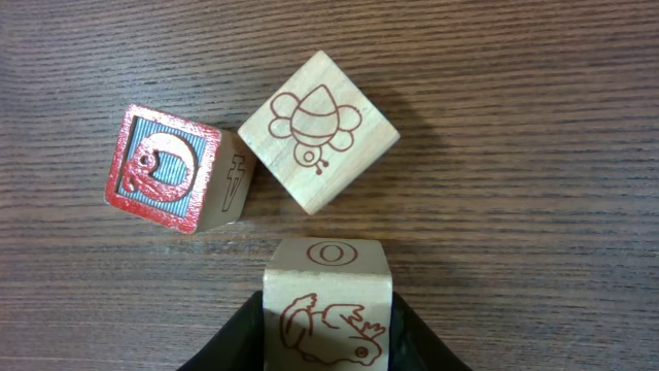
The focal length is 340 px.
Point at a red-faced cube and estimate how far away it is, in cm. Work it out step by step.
Position in the image: (181, 168)
Endpoints: (164, 224), (194, 123)
Size in the image = sqrt((194 - 164)^2 + (224 - 123)^2) = 105 px
Physical size: about 2.9 cm
Distance from the camera = focal length * physical size / size in the image = 340 * 2.9 / 105 = 9.4 cm
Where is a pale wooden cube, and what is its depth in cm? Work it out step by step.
Position in the image: (327, 274)
Endpoints: (264, 304), (390, 304)
Size in the image = 390 - 264 = 126 px
Physical size: about 3.0 cm
Distance from the camera = focal length * physical size / size in the image = 340 * 3.0 / 126 = 8.1 cm
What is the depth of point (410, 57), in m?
0.109
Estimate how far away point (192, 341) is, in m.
0.124
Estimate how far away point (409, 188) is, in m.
0.110
